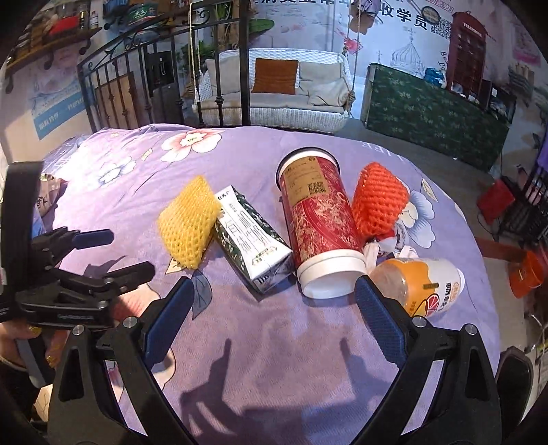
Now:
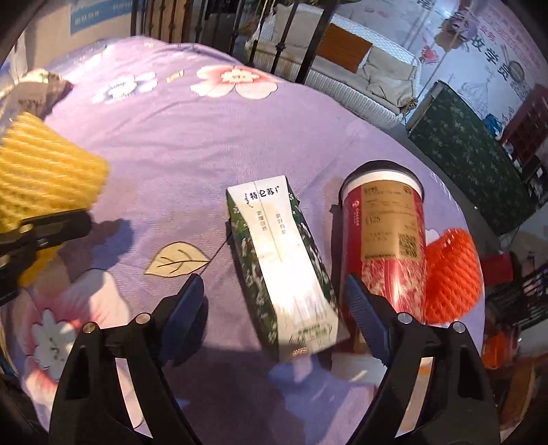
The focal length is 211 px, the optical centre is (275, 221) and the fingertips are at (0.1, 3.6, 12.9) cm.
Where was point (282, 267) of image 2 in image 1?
[238, 227]
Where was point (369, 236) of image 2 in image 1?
[291, 195]
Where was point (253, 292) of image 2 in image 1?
[227, 248]
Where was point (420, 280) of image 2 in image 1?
[334, 203]
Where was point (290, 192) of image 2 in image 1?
[235, 191]
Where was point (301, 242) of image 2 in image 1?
[246, 212]
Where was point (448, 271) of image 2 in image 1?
[367, 193]
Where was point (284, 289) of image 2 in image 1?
[242, 237]
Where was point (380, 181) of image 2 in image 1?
[292, 163]
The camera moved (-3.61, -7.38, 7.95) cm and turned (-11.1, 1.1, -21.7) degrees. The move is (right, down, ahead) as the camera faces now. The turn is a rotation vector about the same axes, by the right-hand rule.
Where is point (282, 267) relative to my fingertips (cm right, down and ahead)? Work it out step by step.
In image 1: (238, 227)
Lens distortion: small
Corrected for the turn = (238, 227) rotated by (11.1, -1.1, 21.7) degrees = (241, 171)
Shift in y = 171 − 267 = -96 px
Pixels from centre = 171 − 221 = -50 px
Depth = (focal length × move down − pixels from centre × move ahead) ÷ shift = (211 × (-7.38) − (-50) × 7.95) ÷ (-96) = (-1557.18 − (-397.5)) ÷ (-96) = -1159.68 ÷ (-96) = 12.1 cm
Right of the camera = (x − centre x) × depth ÷ focal length = (282 − 275) × 12.1 ÷ 211 = 0.4 cm
Down from the camera = (y − centre y) × depth ÷ focal length = (267 − 221) × 12.1 ÷ 211 = 2.6 cm
Offset = (right, down, depth) − fingertips = (0.4, 2.6, 12.1) − (0.1, 3.6, 12.9) = (0.3, -1.0, -0.8) cm
Between the fingers? maybe
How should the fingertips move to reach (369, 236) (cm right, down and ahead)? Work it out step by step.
In image 1: (291, 195)
Lens distortion: small
Corrected for the turn = (291, 195) rotated by (11.1, -1.1, 21.7) degrees = (304, 161)
Shift in y = 161 − 236 = -75 px
Pixels from centre = 161 − 221 = -60 px
Depth = (focal length × move down − pixels from centre × move ahead) ÷ shift = (211 × (-7.38) − (-60) × 7.95) ÷ (-75) = (-1557.18 − (-477)) ÷ (-75) = -1080.18 ÷ (-75) = 14.4 cm
Right of the camera ≈ 6.9 cm
Down from the camera ≈ 1.1 cm
Offset = (right, down, depth) − fingertips = (6.9, 1.1, 14.4) − (0.1, 3.6, 12.9) = (6.8, -2.5, 1.5) cm
Between the fingers? no
